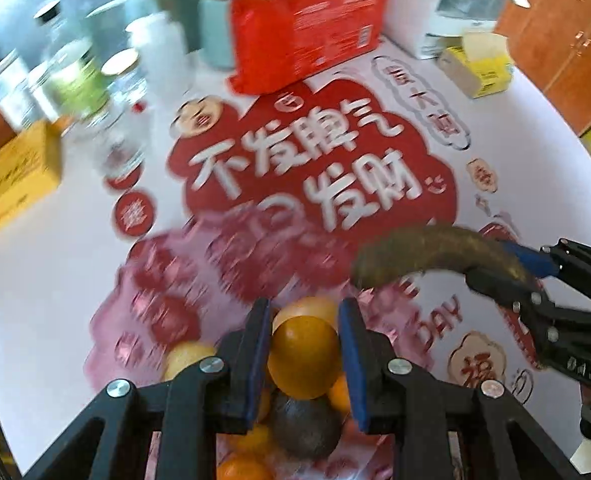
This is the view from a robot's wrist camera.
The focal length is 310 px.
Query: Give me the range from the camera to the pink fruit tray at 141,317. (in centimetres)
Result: 24.2
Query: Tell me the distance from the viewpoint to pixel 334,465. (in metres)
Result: 0.207
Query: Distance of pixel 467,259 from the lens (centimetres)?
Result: 17.0
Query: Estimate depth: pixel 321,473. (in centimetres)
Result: 20.4
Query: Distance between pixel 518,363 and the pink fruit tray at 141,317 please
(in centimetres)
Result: 42.1
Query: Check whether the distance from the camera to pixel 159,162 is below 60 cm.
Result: yes
